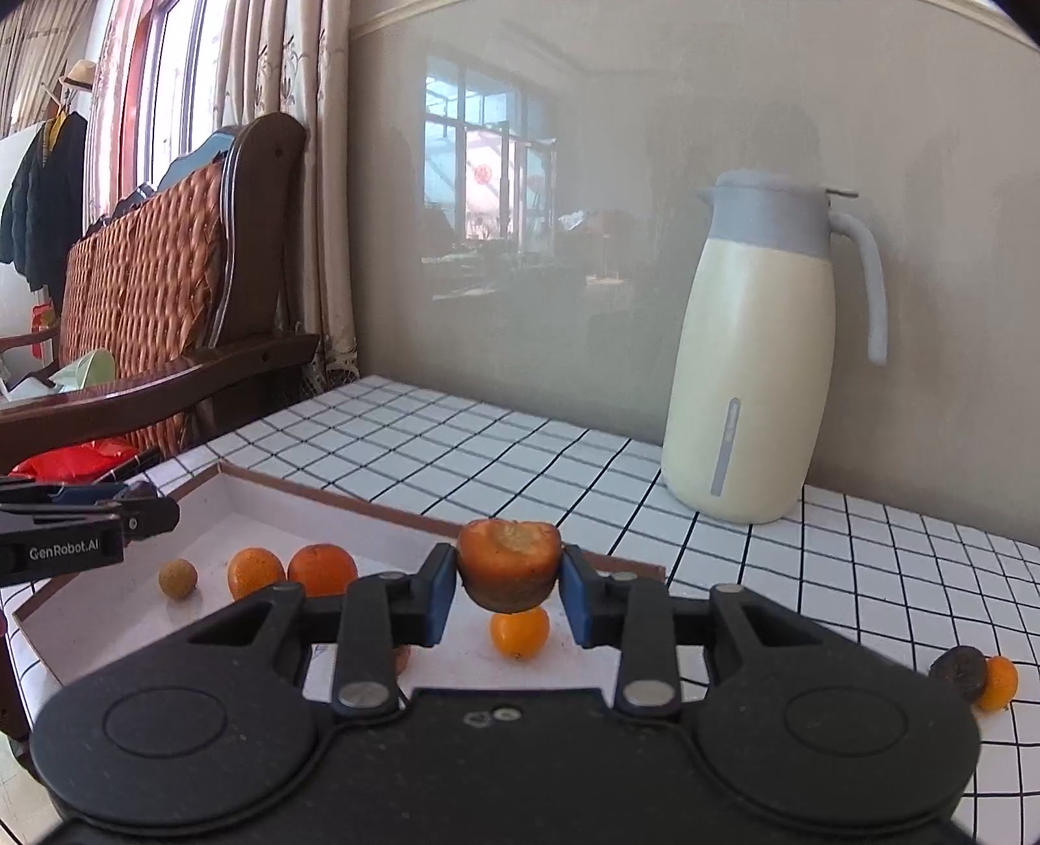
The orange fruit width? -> 2.5 cm
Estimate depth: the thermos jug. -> 31.2 cm
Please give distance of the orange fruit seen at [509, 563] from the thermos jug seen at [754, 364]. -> 27.9 cm
